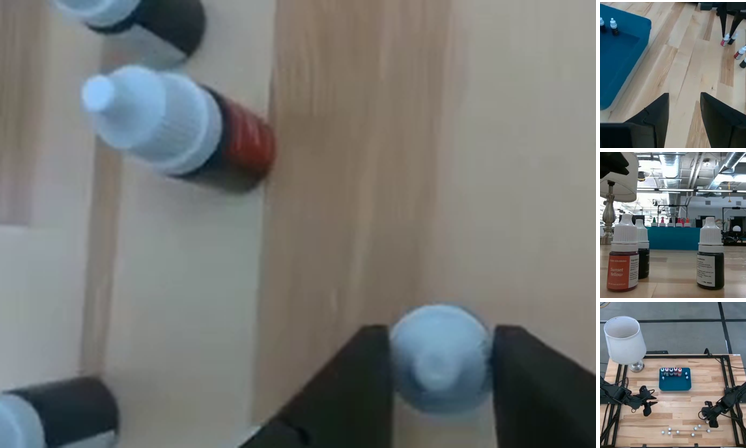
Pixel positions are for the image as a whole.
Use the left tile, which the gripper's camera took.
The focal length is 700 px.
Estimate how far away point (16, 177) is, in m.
0.170
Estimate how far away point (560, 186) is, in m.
0.137
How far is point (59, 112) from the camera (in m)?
0.168
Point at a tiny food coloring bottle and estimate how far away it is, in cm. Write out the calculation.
Position in the image: (440, 360)
Endpoints: (440, 304), (440, 414)
Size in the image = 414 - 304 = 110 px
True size ~ 1.7 cm
Distance from the camera = focal length * true size / size in the image = 700 * 1.7 / 110 = 10.8 cm
